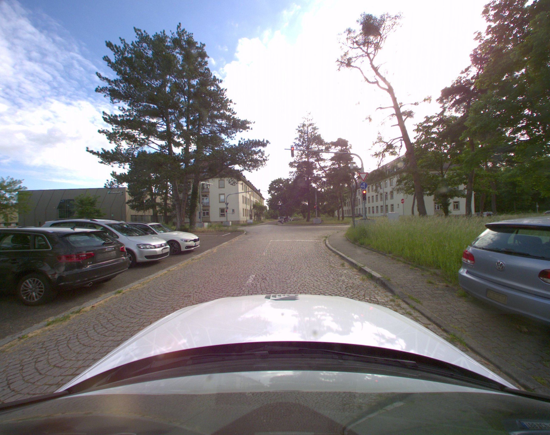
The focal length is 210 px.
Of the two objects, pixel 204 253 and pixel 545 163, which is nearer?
pixel 204 253

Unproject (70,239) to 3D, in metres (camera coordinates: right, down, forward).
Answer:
(-4.25, 0.47, 4.19)

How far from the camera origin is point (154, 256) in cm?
712

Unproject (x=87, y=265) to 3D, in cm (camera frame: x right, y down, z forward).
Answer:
(-393, 100, 423)

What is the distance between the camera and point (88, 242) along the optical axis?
432cm

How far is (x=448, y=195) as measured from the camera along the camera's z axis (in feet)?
82.6

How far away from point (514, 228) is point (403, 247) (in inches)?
155

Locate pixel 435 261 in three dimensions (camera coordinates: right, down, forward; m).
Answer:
(3.85, 1.11, 5.06)

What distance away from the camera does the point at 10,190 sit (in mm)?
29828

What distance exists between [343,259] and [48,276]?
766cm

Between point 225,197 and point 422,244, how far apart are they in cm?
4801

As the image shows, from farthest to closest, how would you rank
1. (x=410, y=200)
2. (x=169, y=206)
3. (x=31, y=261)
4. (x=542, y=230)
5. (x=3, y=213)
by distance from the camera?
(x=410, y=200) → (x=169, y=206) → (x=3, y=213) → (x=31, y=261) → (x=542, y=230)

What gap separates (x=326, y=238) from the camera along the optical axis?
13.5 meters

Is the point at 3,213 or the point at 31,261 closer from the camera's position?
the point at 31,261

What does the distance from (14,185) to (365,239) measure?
47.3 meters

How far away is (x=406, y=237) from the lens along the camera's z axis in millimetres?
6772

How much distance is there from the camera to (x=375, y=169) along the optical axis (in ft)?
66.1

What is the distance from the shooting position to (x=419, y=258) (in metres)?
5.66

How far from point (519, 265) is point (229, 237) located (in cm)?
1650

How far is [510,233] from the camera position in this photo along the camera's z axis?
3.03m

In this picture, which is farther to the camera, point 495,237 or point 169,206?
point 169,206

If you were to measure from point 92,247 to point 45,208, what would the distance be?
7242cm

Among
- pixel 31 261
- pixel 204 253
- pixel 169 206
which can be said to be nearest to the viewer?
pixel 31 261
